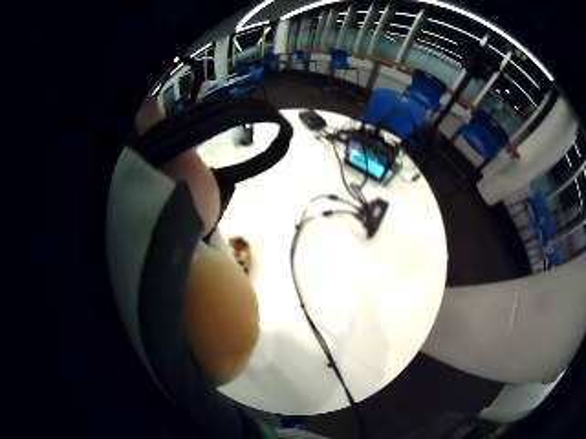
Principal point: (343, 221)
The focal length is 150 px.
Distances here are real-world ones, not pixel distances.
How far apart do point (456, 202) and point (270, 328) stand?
2.03 metres

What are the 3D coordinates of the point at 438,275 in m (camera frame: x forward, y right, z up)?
(0.316, 0.242, -0.138)

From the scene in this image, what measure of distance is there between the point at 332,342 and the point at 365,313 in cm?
8.8

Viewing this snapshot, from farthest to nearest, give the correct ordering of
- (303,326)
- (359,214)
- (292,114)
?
(292,114) → (359,214) → (303,326)

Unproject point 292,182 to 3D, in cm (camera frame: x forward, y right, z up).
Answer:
(34.7, -12.6, 9.7)

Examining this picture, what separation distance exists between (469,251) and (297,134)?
6.277 ft

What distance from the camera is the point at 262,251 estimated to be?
0.27 metres

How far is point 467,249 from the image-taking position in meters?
1.29

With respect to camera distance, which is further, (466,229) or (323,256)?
(466,229)

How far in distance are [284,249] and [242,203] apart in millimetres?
153

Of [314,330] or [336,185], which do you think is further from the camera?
[336,185]

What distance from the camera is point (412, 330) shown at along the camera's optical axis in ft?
0.82

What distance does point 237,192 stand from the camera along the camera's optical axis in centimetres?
30.2

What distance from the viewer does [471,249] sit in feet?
4.27

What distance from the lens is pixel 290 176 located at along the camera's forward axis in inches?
13.90

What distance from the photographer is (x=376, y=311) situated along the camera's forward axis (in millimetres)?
261

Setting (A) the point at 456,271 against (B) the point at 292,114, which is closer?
(B) the point at 292,114

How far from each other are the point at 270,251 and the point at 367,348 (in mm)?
276

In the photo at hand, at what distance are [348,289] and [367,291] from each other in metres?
0.04

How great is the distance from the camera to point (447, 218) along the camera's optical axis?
135.8cm

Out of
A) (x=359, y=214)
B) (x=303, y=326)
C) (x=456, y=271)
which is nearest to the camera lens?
(x=303, y=326)

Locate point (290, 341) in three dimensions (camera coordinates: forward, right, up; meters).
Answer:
(0.206, -0.098, -0.221)

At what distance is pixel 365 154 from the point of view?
13.51 inches
